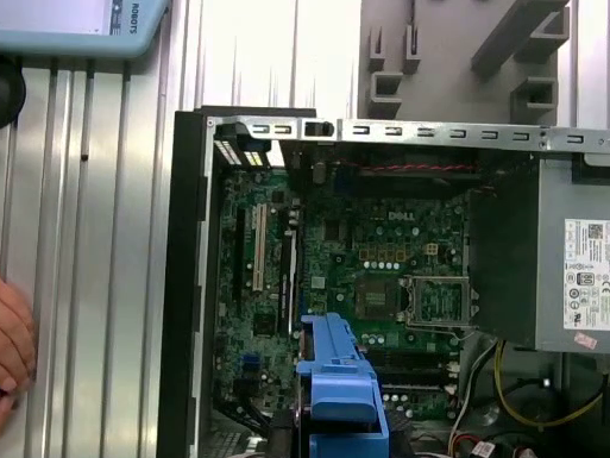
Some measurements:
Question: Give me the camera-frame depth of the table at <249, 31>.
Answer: 51.8 cm or so.

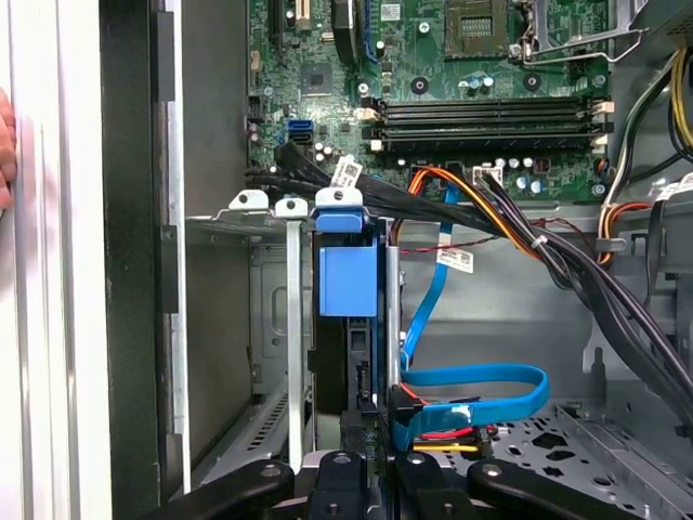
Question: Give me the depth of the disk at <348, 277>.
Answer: 16.2 cm or so.

